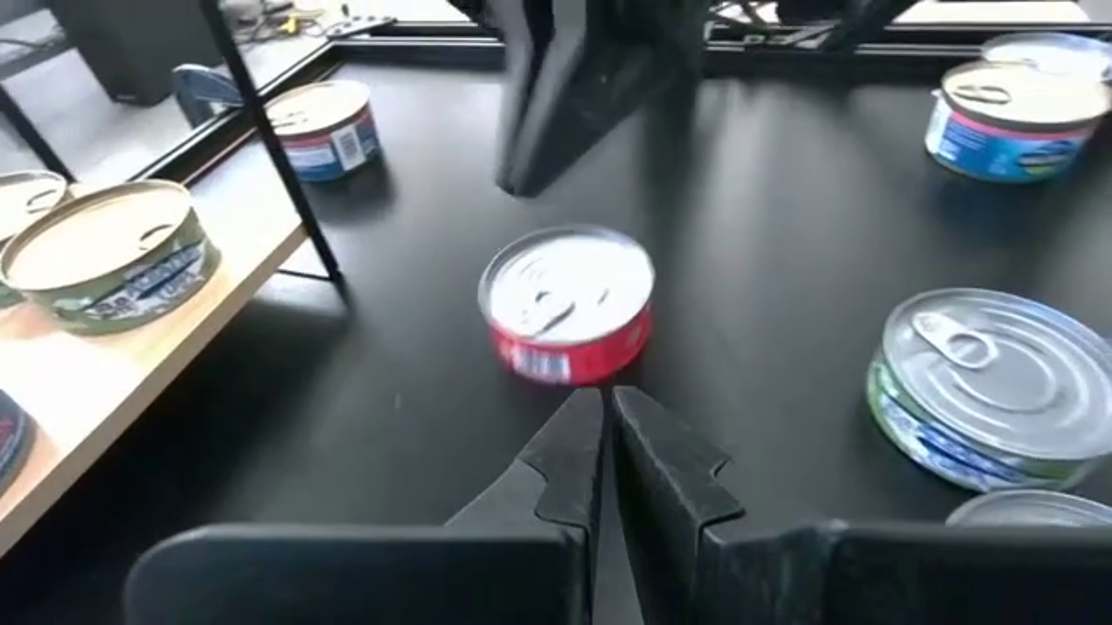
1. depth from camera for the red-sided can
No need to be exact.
Estimated at 257 mm.
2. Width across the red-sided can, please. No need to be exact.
I'd say 78 mm.
